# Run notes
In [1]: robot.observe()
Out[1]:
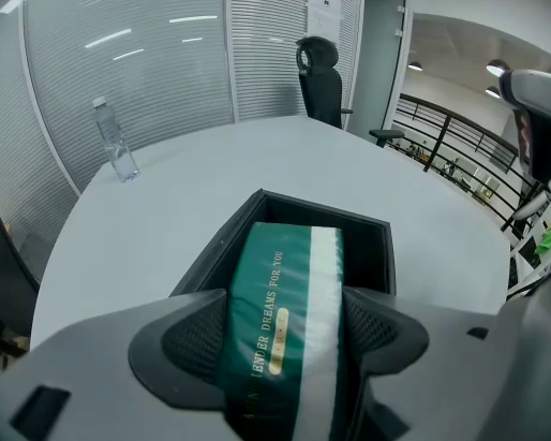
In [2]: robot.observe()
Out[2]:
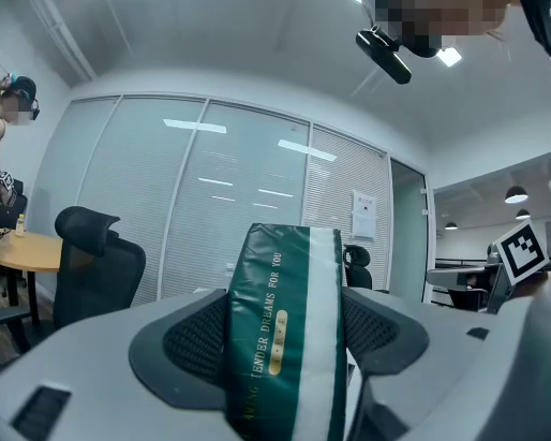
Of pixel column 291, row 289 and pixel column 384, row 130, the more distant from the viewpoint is pixel column 384, row 130.
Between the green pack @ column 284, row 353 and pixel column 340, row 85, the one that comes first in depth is the green pack @ column 284, row 353.
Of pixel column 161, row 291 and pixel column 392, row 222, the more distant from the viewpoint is pixel column 392, row 222.
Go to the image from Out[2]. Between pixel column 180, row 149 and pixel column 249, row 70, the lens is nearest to pixel column 180, row 149.
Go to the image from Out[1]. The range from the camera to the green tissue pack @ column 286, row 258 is 10.0 centimeters.
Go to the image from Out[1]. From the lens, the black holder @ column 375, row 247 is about 12.0 centimeters away.
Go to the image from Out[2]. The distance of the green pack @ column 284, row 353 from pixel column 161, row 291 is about 147.6 centimeters.
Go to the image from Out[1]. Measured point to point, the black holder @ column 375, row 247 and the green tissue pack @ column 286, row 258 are 7.9 centimeters apart.
